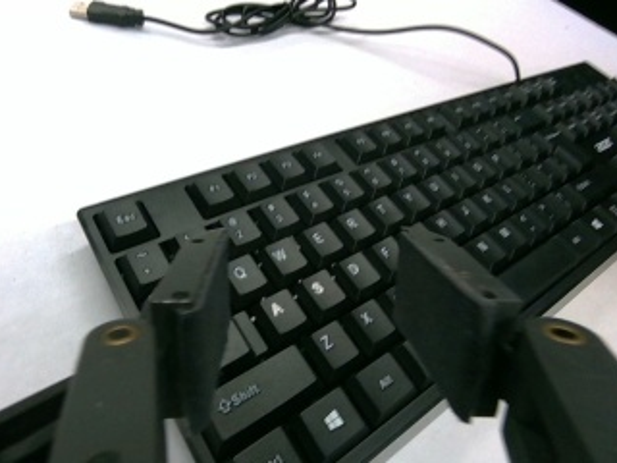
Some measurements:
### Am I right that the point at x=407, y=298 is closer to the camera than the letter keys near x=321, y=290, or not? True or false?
true

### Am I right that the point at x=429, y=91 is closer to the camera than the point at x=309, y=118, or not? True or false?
false

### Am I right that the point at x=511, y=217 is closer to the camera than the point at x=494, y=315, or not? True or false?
false

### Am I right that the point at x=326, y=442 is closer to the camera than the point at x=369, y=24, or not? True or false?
true

